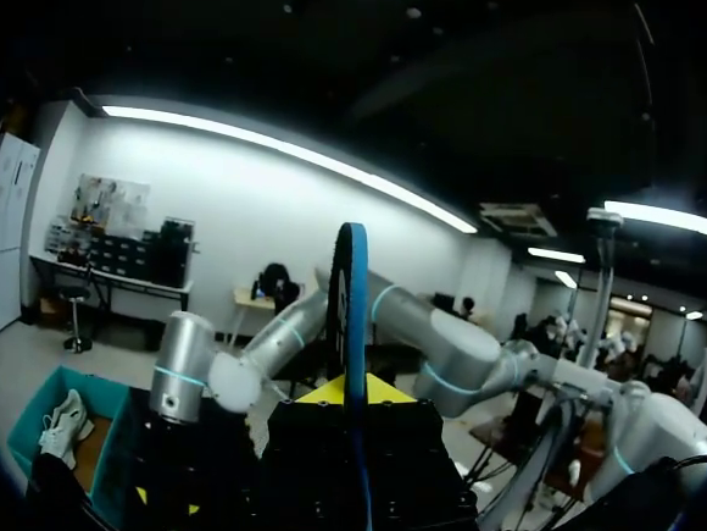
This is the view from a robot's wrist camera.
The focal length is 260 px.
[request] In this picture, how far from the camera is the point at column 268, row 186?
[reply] Approx. 2.96 metres.
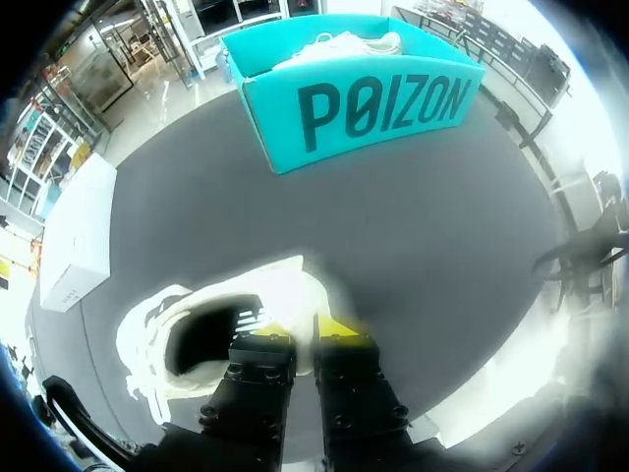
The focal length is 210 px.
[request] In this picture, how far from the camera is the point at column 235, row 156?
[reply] Approx. 0.31 metres.
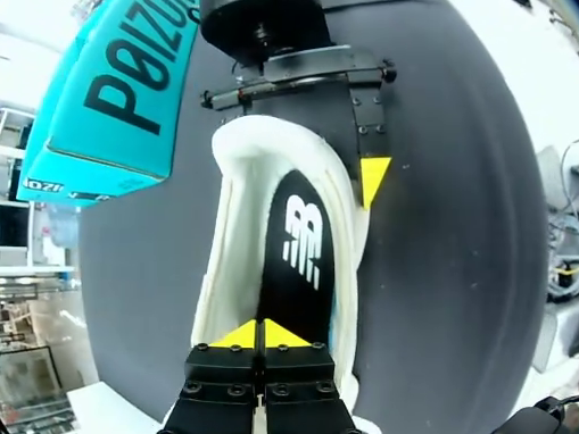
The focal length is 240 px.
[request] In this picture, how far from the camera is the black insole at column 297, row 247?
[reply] Approx. 0.16 metres.
